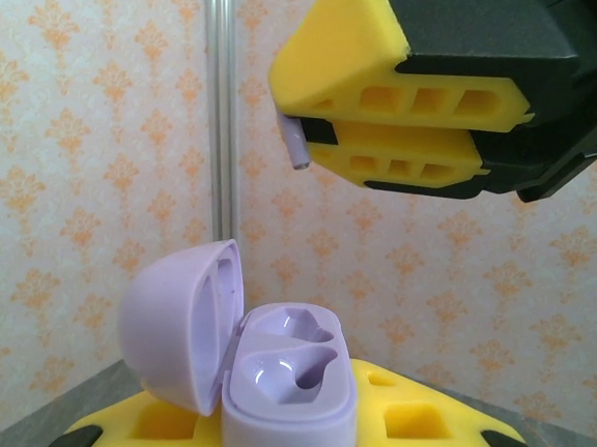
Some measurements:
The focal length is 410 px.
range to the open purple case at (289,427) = 0.050 m.
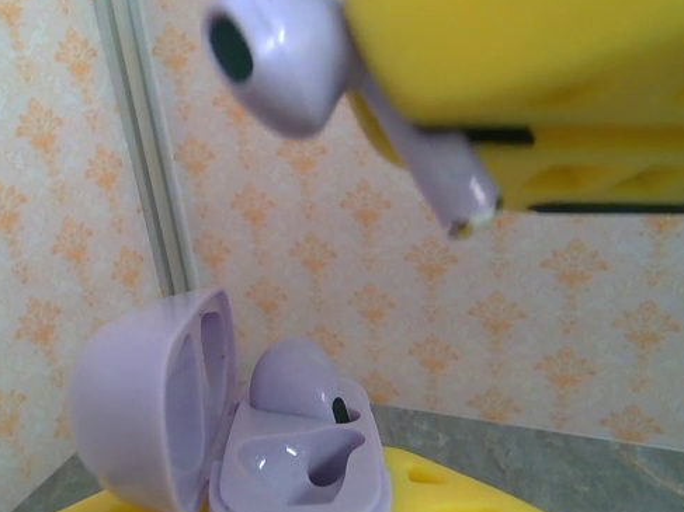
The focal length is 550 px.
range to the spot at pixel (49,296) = 0.554 m.
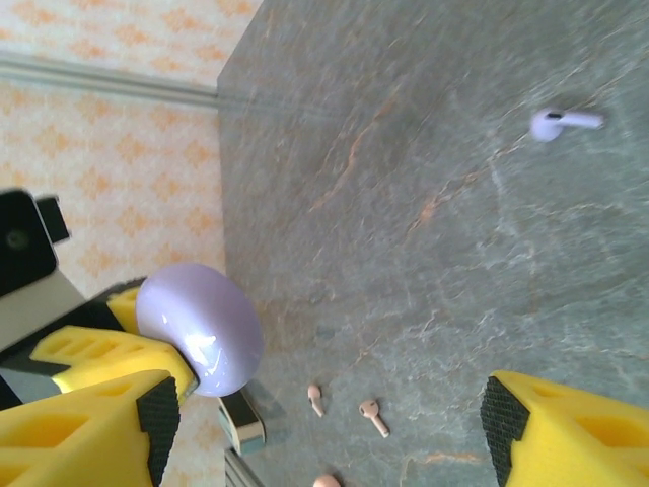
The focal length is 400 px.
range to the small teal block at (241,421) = 0.603 m.
